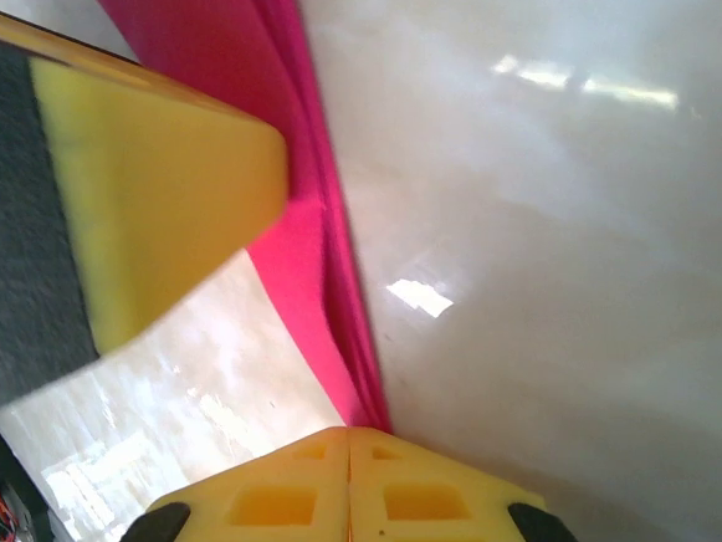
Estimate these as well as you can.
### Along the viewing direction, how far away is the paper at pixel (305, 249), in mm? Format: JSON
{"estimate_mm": 85}

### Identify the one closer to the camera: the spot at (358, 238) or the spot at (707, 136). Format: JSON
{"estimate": "spot at (707, 136)"}

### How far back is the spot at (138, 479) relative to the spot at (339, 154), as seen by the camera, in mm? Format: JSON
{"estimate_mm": 100}

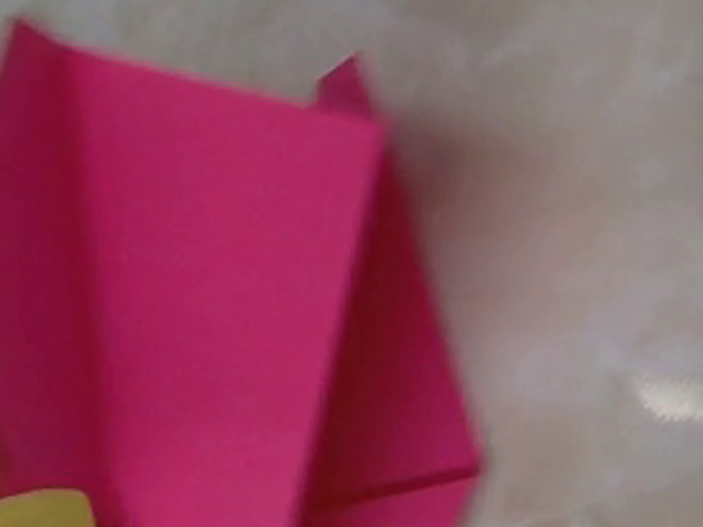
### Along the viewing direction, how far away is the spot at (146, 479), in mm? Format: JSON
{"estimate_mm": 194}

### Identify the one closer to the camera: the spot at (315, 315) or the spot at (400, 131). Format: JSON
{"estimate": "spot at (315, 315)"}

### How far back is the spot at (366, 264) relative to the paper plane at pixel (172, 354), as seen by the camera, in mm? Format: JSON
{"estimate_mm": 29}

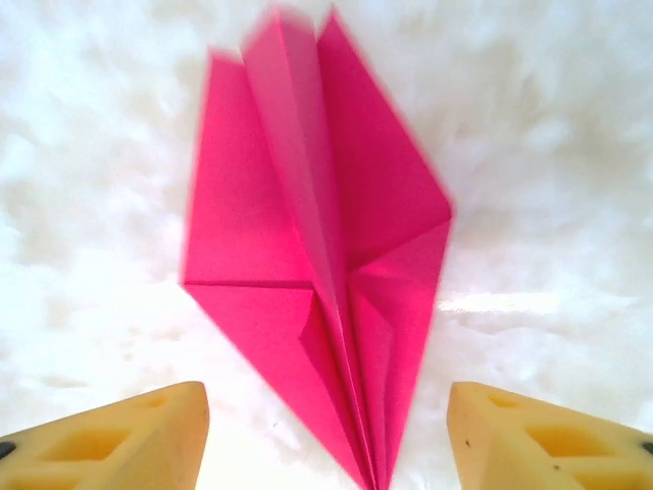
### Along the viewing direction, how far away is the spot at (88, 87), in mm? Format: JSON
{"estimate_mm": 173}

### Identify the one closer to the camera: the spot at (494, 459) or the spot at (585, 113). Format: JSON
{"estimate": "spot at (494, 459)"}

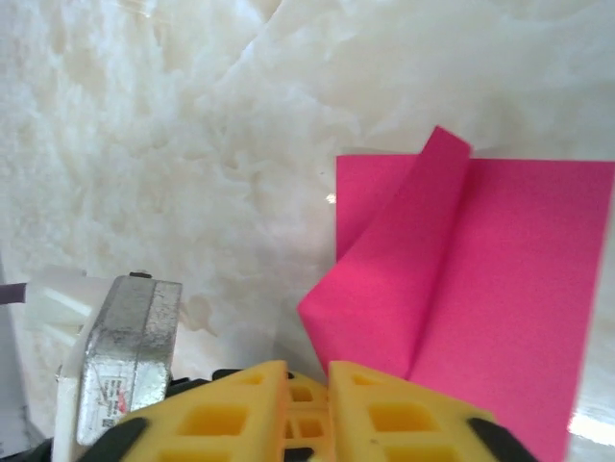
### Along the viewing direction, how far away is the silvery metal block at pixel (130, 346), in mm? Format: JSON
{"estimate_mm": 102}

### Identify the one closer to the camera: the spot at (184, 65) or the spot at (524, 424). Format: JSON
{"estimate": "spot at (524, 424)"}

